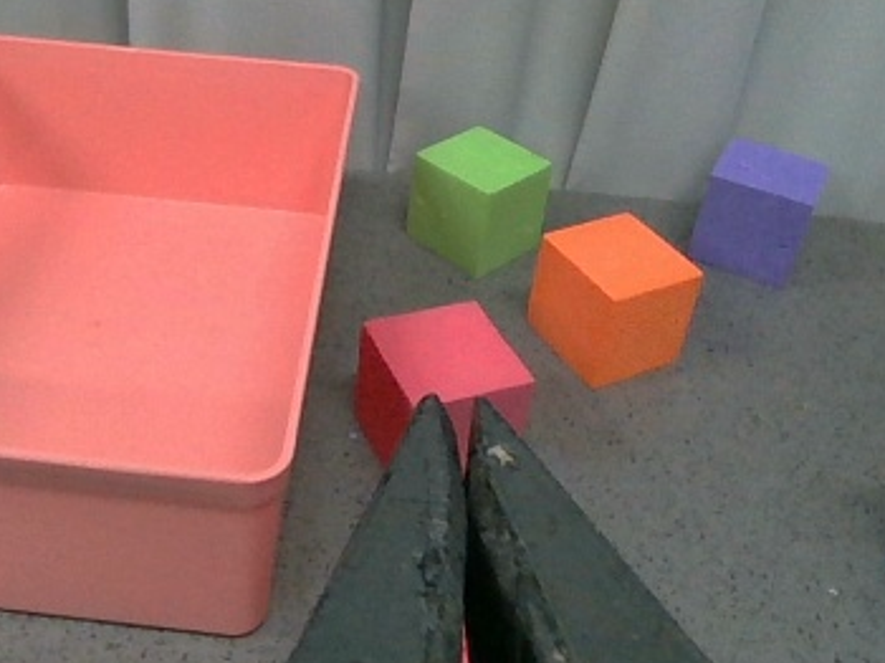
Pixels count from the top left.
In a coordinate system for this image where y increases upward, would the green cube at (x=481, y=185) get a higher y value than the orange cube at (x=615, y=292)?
Yes.

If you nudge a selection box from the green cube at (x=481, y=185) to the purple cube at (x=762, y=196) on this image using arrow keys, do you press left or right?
Right.

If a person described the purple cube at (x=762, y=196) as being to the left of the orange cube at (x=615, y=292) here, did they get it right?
No.

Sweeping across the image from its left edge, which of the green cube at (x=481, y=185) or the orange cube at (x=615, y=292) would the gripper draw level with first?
The green cube.

